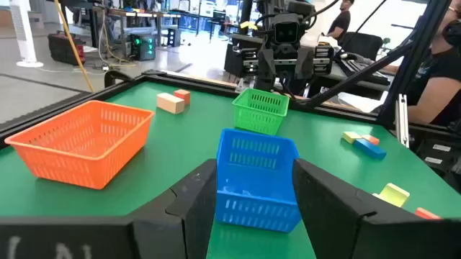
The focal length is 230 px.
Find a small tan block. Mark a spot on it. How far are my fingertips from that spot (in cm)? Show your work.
Where the fingertips would meet: pixel (254, 172), depth ≈ 11.0 cm
Small tan block: pixel (170, 103), depth ≈ 52.2 cm
Forward = object depth - fingertip depth = 52.2 - 11.0 = 41.2 cm
Right of the fingertips ≈ -14.9 cm
Down from the fingertips ≈ -8.3 cm
Total distance = sqrt(forward^2 + right^2 + down^2) = sqrt(41.2^2 + (-14.9)^2 + (-8.3)^2) = 44.6 cm
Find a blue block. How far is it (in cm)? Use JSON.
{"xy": [362, 144], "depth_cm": 49.5}
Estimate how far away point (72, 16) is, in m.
3.777
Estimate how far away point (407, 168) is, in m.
0.456
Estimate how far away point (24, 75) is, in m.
2.783
